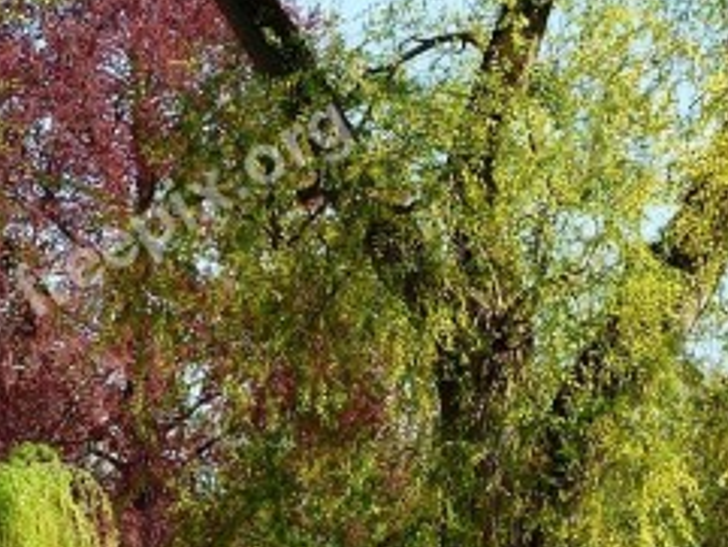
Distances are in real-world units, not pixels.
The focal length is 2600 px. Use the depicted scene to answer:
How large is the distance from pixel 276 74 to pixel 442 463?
3.01m

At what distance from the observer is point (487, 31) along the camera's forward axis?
16255 mm

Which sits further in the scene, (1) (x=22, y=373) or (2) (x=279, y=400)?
(1) (x=22, y=373)

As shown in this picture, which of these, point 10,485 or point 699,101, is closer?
point 699,101

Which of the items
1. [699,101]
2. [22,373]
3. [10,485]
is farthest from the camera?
[22,373]

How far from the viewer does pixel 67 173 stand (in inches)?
1240

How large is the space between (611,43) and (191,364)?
409cm

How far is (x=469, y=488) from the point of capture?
603 inches

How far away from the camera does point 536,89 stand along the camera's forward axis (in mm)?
15059

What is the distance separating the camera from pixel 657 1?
587 inches

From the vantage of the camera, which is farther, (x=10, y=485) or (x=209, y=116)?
(x=10, y=485)

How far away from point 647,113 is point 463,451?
2.30 m

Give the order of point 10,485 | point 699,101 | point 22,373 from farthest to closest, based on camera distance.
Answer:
1. point 22,373
2. point 10,485
3. point 699,101

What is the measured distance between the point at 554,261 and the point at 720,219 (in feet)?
3.17

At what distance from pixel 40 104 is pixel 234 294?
16.4m

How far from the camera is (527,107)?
1482 centimetres

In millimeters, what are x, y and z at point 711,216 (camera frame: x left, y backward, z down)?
(-1957, -14779, -323)

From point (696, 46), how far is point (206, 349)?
3.86m

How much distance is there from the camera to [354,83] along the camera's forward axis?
15.7 metres

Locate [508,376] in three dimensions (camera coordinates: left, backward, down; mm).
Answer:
(-858, -15465, 609)

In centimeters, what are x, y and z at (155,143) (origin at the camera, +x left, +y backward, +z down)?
(124, -1552, -78)

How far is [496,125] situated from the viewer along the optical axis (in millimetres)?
15048

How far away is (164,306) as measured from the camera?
635 inches
